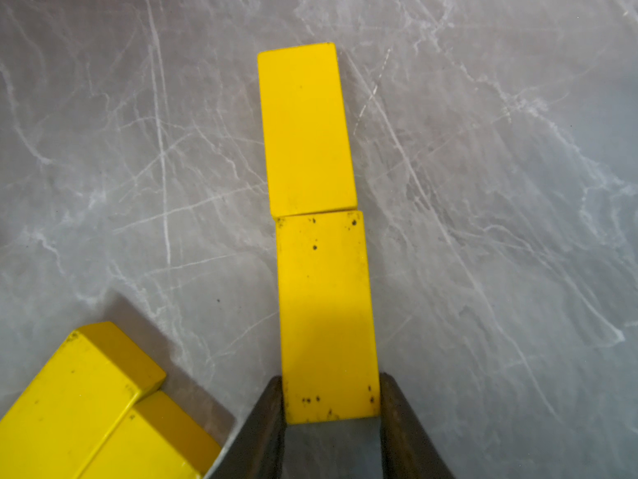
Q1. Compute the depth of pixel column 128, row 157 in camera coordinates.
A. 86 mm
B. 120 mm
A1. B. 120 mm

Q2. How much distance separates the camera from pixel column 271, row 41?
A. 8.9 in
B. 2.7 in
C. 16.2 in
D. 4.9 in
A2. D. 4.9 in

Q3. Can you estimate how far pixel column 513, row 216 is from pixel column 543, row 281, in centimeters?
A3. 2.5 cm

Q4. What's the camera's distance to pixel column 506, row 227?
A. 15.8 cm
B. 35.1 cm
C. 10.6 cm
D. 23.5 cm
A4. C. 10.6 cm

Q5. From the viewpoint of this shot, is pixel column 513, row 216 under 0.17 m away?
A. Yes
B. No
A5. A. Yes

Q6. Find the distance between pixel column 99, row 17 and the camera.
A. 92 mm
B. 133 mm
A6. B. 133 mm

